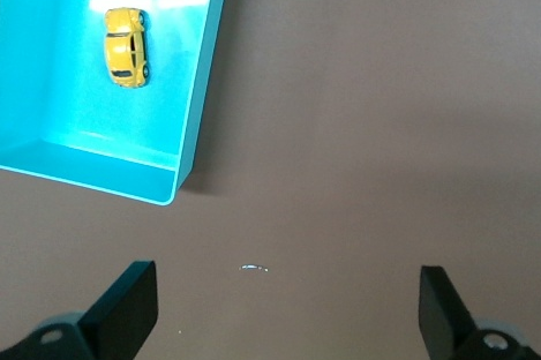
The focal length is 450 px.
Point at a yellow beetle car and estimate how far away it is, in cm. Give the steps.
Location: (125, 52)
Edges: (126, 8), (126, 87)
Size in pixels = 87 - 8 = 79 px
Real size ~ 10.2 cm
Distance = focal length * real size / size in pixels = 450 * 10.2 / 79 = 58.1 cm
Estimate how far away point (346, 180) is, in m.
0.634
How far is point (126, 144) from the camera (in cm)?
63.2
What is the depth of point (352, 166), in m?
0.631
